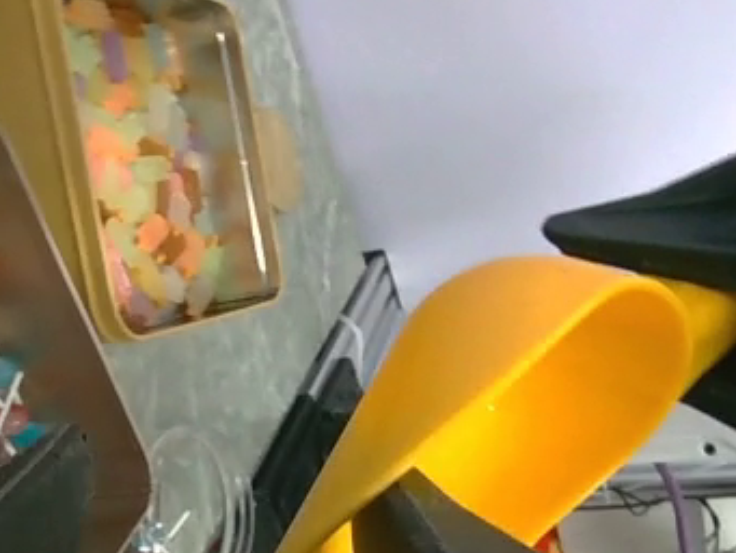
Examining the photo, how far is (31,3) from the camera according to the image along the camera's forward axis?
35.3 centimetres

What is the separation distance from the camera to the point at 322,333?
0.734 m

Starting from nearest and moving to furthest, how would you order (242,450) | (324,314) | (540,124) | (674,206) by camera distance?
1. (674,206)
2. (242,450)
3. (324,314)
4. (540,124)

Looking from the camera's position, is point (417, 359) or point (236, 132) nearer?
point (417, 359)

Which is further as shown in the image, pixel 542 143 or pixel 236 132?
pixel 542 143

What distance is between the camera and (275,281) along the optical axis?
527 mm

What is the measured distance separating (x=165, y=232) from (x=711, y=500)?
1.988ft

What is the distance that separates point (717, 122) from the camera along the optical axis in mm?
798

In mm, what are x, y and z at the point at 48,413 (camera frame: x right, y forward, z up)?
(-141, 355, -60)

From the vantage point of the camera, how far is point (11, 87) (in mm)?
362

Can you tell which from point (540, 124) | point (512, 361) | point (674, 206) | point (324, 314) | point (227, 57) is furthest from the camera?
point (540, 124)

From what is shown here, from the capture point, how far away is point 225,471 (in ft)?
1.760

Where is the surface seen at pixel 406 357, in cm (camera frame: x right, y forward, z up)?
(0.7, 15.6, -1.5)

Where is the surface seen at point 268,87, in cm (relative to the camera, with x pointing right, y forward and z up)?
(-8.2, 69.9, 15.3)

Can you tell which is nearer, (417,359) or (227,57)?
(417,359)

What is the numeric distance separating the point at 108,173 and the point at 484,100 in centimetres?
47.2

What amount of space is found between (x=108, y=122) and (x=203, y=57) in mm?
101

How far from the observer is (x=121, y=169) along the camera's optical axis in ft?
1.488

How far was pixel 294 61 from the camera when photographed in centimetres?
76.7

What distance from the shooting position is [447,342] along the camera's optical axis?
15.3 cm

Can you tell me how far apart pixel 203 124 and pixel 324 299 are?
248 mm

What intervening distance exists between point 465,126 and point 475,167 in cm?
4.2

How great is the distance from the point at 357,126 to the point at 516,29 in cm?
17.3
